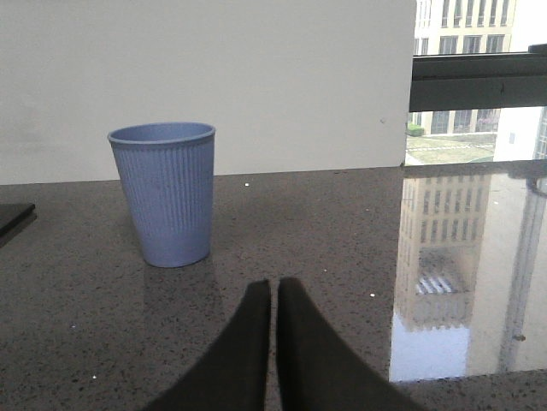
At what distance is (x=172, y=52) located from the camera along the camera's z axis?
21.28 inches

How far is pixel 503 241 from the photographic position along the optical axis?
37.6cm

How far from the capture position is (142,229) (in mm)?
332

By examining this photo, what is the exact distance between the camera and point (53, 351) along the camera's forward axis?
0.251m

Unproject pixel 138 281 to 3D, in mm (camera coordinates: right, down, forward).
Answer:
(-107, 65, 324)

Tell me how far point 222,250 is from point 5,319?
0.163 m

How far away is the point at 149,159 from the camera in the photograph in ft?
0.971

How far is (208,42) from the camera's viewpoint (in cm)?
54.0

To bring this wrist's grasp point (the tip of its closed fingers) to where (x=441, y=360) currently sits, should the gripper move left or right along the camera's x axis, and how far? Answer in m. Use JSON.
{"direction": "right", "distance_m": 0.091}

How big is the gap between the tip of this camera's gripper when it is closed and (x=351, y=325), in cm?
16.3

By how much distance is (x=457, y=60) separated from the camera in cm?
87.4

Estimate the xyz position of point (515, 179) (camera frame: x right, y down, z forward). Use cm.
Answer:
(30.0, -2.2, 53.0)

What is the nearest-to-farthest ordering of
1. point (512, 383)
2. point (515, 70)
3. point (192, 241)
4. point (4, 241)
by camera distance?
1. point (512, 383)
2. point (192, 241)
3. point (4, 241)
4. point (515, 70)

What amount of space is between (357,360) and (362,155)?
53.2 centimetres

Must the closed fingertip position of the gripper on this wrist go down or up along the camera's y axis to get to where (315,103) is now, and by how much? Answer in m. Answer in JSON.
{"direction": "up", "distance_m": 0.157}

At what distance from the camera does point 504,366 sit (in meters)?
0.230

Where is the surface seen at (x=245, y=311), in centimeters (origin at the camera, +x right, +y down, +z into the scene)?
(-0.7, 2.5, 9.3)

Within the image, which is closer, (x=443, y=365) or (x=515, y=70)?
(x=443, y=365)

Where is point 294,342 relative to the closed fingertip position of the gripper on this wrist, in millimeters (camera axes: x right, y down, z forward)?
(3, -4, -36)

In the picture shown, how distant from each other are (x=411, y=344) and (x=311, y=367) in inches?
7.86

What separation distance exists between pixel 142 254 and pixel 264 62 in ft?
1.006

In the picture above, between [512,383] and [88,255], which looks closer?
[512,383]

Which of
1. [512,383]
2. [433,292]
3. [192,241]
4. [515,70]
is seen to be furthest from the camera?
[515,70]

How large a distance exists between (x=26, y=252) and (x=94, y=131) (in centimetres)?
23.1

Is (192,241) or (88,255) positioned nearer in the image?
(192,241)

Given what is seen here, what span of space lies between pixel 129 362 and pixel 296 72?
41.5 centimetres

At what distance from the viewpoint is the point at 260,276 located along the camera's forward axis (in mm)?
325
